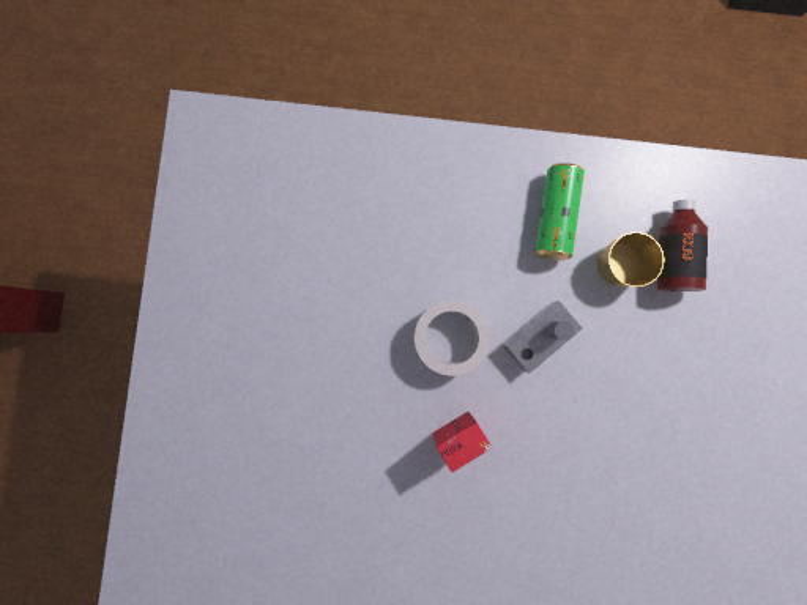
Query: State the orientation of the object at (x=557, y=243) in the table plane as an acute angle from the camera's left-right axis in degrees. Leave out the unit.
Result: 81
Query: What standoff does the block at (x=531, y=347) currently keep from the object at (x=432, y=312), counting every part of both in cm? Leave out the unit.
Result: 2.6
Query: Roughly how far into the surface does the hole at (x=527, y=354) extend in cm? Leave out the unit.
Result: 2.6
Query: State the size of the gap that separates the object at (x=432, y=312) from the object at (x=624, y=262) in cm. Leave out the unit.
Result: 18.9
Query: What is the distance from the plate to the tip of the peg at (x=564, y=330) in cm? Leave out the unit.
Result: 4.1
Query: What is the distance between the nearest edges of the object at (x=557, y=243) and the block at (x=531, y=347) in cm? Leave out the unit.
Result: 6.2
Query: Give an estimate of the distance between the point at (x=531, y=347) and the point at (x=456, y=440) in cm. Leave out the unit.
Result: 17.6
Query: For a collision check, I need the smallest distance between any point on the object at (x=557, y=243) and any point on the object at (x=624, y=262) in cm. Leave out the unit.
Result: 4.4
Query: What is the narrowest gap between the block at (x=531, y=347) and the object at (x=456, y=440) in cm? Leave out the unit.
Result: 10.2
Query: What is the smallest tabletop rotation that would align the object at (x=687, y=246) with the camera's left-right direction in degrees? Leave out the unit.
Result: 86
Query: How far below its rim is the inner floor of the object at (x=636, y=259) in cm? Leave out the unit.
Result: 5.6
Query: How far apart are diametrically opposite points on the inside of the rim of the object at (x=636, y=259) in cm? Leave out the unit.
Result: 7.5
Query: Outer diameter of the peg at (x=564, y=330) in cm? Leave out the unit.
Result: 2.6
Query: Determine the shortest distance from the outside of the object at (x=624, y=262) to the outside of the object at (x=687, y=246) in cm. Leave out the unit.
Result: 1.0
